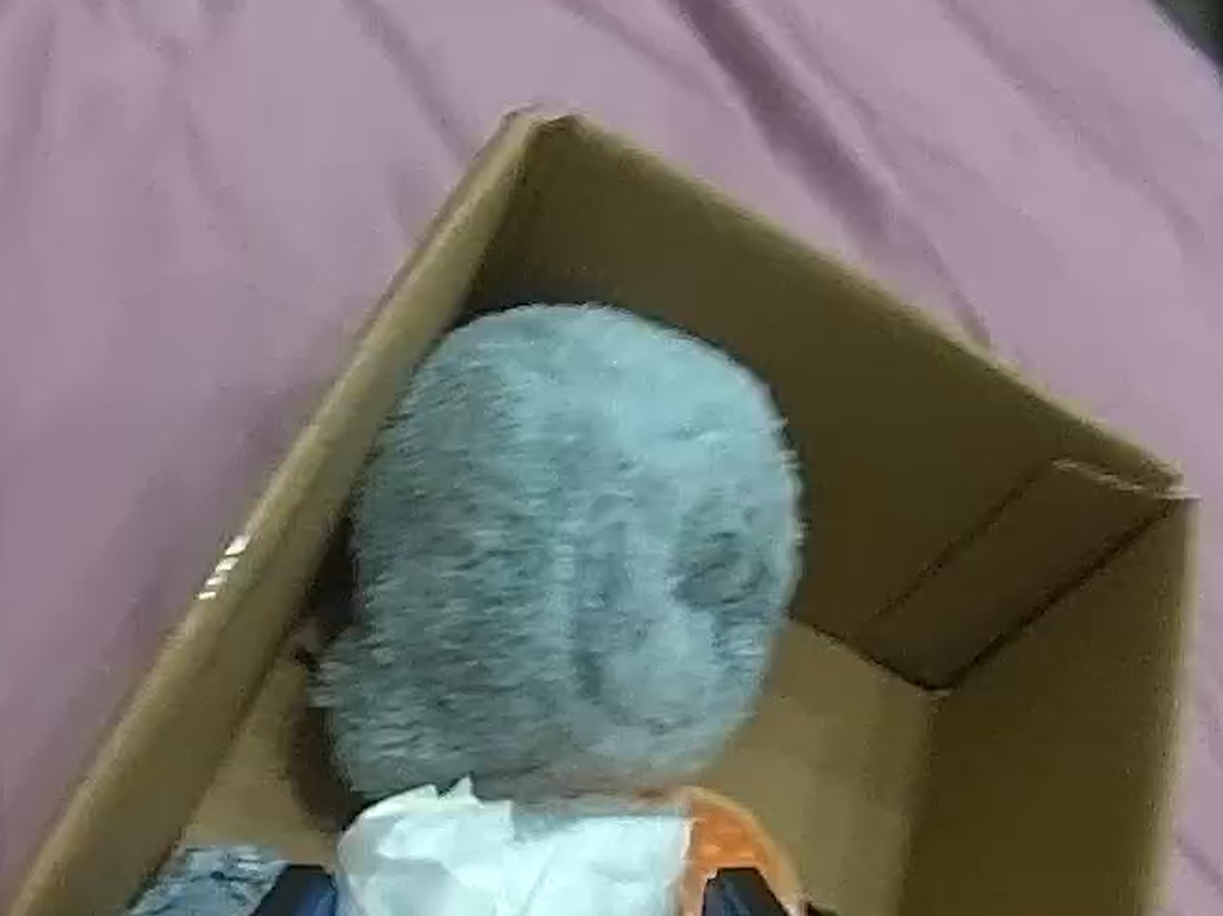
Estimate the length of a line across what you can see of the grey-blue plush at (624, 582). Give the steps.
Physical size ~ 8.1 cm
Edge pixels: (352, 522), (783, 618)
Size in pixels = sqrt((783 - 352)**2 + (618 - 522)**2) = 442 px
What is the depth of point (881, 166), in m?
0.412
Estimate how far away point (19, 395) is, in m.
0.274
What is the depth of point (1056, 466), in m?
0.256
